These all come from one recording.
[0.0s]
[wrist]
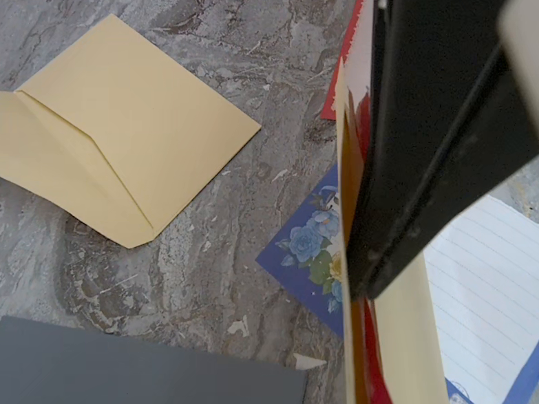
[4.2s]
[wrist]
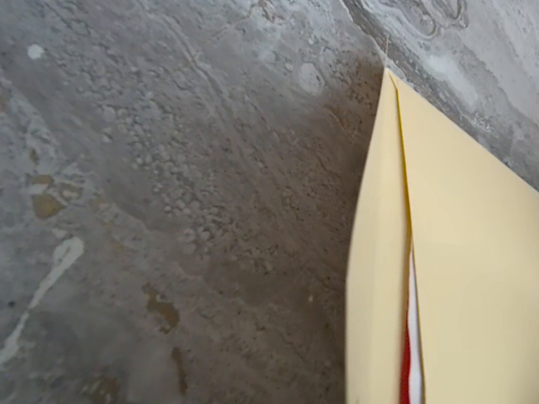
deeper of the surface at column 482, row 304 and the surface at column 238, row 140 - The surface at column 482, row 304
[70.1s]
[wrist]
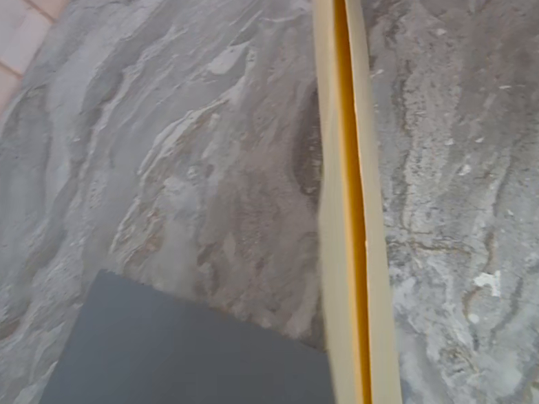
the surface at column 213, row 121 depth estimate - 34.2 cm
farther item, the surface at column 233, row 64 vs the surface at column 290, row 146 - The surface at column 233, row 64
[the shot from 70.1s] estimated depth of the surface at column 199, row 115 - 35.0 cm
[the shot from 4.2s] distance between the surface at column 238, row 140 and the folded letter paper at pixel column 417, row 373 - 8.9 cm
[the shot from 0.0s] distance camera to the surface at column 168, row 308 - 32.2 cm
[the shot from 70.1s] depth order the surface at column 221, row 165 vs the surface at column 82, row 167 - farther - The surface at column 82, row 167
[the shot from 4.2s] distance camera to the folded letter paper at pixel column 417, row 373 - 14.6 cm
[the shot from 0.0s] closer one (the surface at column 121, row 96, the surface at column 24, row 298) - The surface at column 24, row 298
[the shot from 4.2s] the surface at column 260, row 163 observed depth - 13.9 cm
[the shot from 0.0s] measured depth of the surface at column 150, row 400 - 30.0 cm
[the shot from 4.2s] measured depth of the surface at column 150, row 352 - 11.7 cm
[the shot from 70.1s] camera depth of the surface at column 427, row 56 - 27.8 cm
